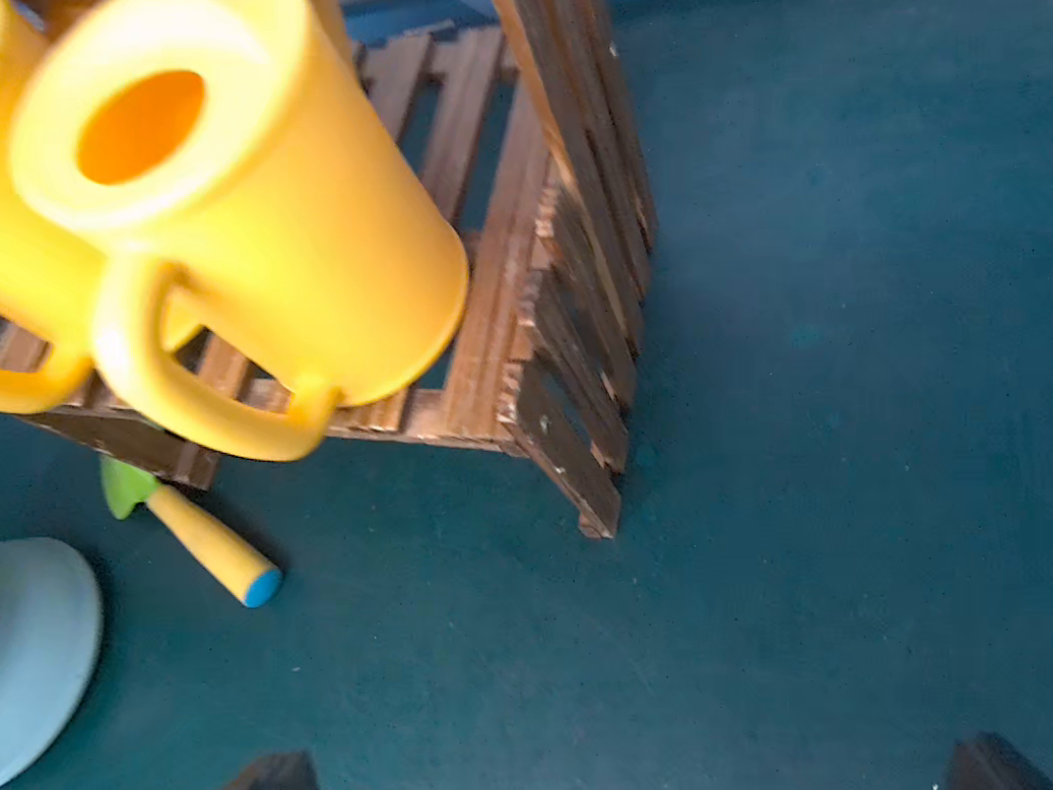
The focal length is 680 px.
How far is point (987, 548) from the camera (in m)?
0.344
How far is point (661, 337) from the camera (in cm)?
43.2
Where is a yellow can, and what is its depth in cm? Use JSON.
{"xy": [206, 147], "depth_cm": 17.9}
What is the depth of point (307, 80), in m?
0.187
